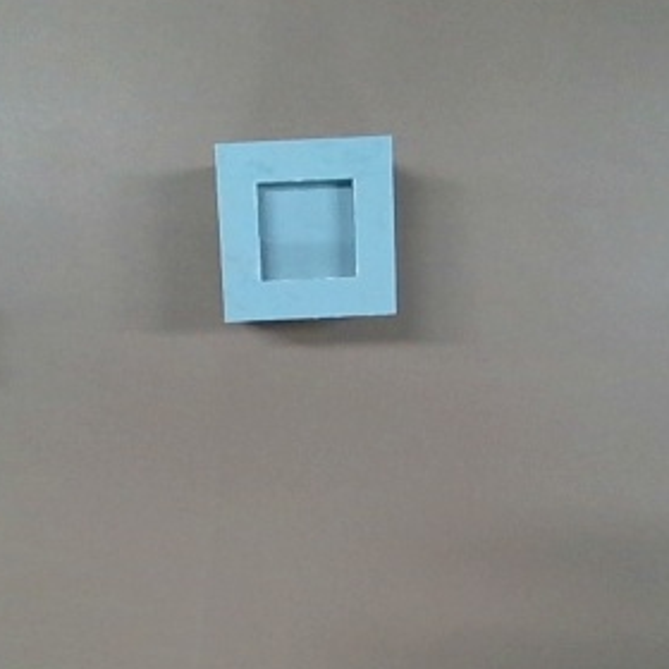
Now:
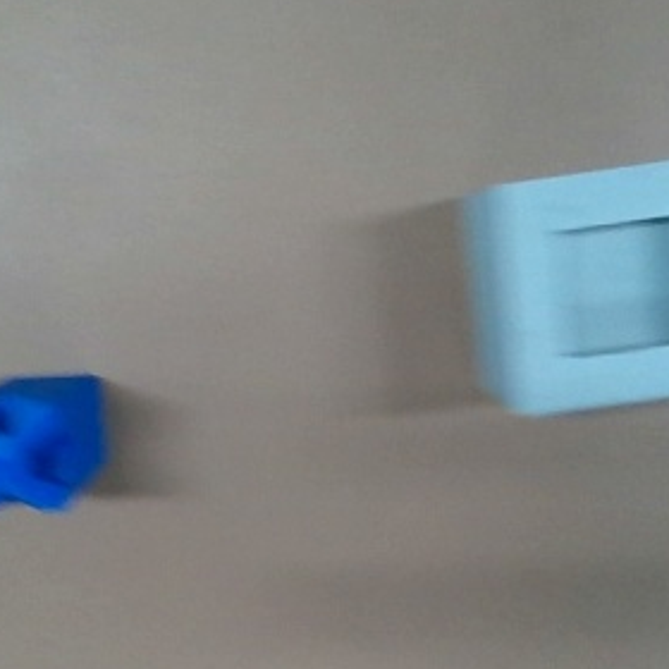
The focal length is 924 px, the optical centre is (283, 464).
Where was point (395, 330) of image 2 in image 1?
[168, 265]
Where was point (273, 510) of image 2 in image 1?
[64, 401]
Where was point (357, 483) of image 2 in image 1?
[132, 385]
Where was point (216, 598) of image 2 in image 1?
[14, 470]
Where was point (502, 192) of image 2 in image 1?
[217, 150]
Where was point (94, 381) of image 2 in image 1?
out of view
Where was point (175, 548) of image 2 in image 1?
out of view
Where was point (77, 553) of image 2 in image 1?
out of view
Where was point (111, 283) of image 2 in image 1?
out of view
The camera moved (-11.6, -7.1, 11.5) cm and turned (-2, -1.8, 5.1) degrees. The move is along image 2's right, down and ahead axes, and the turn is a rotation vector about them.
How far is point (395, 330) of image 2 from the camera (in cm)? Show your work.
Match in image 1: (168, 265)
Lens distortion: small
With the camera's turn undone = (168, 265) rotated by (2, 1.8, -5.1) degrees = (178, 242)
Disparity in x = 178 − 395 = -217 px
Pixels from centre = 178 − 283 = -105 px
Depth = (focal length × move right − pixels from centre × move ahead) ÷ disparity = (924 × (-11.6) − (-105) × 11.5) ÷ (-217) = (-10718.4 − (-1207.5)) ÷ (-217) = -9510.9 ÷ (-217) = 43.8 cm
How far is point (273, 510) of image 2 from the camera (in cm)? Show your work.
Match in image 1: (64, 401)
Lens distortion: small
With the camera's turn undone = (64, 401) rotated by (2, 1.8, -5.1) degrees = (88, 387)
Disparity in x = 88 − 273 = -185 px
Pixels from centre = 88 − 283 = -195 px
Depth = (focal length × move right − pixels from centre × move ahead) ÷ disparity = (924 × (-11.6) − (-195) × 11.5) ÷ (-185) = (-10718.4 − (-2242.5)) ÷ (-185) = -8475.9 ÷ (-185) = 45.8 cm
